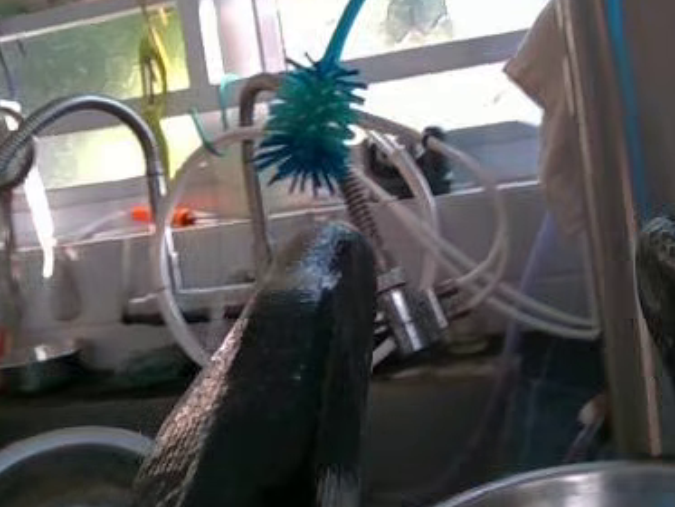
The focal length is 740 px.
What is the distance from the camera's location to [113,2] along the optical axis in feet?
2.385

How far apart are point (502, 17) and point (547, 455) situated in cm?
38.8

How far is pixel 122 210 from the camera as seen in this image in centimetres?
80.7

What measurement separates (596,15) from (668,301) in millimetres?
236

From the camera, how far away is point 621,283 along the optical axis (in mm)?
304

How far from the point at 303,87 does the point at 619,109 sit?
0.764 feet

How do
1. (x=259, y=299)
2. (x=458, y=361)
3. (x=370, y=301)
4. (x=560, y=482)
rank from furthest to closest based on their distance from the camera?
(x=458, y=361) → (x=560, y=482) → (x=370, y=301) → (x=259, y=299)

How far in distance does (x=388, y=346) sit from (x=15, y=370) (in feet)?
1.238

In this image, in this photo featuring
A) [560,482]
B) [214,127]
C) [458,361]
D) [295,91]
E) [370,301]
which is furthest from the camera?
[214,127]

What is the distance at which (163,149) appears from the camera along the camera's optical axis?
70.3cm

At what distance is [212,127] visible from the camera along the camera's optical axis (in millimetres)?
697

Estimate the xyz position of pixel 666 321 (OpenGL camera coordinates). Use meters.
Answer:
(0.042, -0.009, -0.088)

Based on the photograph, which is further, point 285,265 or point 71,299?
point 71,299

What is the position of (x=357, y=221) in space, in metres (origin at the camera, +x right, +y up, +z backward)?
(0.013, 0.021, -0.463)

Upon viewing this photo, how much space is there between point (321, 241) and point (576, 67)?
0.828 ft

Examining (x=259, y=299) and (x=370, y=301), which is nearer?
(x=259, y=299)

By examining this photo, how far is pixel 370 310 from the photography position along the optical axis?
3.84 inches

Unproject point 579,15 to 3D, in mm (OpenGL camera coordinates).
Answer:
(105, 103, -293)

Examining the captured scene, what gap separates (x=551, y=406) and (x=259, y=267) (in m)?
0.288

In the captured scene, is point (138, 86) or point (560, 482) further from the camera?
point (138, 86)

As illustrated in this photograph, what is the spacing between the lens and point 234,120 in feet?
2.252

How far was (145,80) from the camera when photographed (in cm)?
71.9

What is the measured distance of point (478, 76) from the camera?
0.648m
